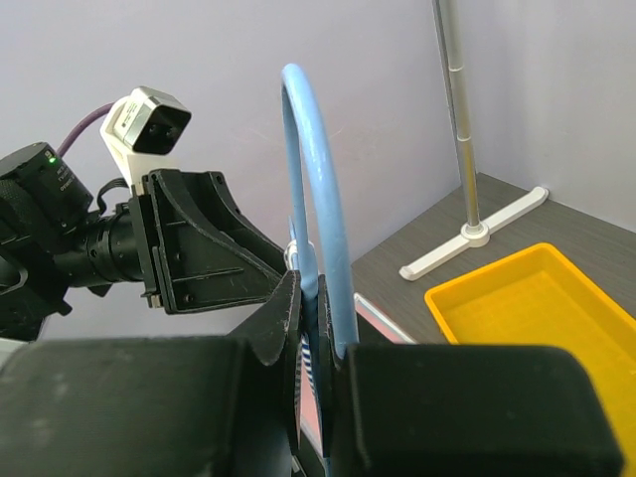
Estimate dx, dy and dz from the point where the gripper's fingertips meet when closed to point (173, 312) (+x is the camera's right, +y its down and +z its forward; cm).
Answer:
(-9.8, 3.4, 11.9)

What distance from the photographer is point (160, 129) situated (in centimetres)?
27.9

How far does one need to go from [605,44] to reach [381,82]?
1.228 ft

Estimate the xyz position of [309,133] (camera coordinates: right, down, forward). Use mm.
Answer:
(-2, -21, 80)

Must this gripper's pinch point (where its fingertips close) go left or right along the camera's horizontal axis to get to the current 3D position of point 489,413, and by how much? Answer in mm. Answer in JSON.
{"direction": "right", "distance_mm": 16}

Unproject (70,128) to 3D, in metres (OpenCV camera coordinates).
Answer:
(-0.367, -0.161, 0.567)

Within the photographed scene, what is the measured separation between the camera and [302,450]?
65.1cm

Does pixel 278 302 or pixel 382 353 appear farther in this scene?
pixel 278 302

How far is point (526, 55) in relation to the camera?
0.710m

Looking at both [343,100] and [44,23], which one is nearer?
[44,23]

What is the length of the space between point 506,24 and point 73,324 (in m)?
0.959

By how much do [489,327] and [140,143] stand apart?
637mm

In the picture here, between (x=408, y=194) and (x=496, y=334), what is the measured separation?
411mm

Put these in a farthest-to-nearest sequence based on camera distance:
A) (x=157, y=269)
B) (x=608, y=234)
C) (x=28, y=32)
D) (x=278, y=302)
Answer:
(x=608, y=234)
(x=28, y=32)
(x=157, y=269)
(x=278, y=302)

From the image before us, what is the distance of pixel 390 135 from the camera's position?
86.5 cm

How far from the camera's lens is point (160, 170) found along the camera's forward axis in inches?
10.34

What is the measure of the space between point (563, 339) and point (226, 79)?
2.325 feet

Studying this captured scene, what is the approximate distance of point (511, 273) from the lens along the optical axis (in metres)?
0.724

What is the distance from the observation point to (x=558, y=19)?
0.627m

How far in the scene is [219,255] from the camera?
10.43 inches

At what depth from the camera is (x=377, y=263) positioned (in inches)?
35.71

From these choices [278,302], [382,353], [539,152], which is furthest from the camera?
[539,152]

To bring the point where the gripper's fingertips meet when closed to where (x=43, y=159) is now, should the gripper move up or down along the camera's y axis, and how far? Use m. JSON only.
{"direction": "up", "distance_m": 0.074}

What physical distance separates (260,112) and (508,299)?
1.864 ft

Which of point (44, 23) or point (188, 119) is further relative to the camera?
point (44, 23)

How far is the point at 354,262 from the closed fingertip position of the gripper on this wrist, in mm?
793

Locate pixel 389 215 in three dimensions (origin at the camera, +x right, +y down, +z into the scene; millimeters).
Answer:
(172, -56, 962)
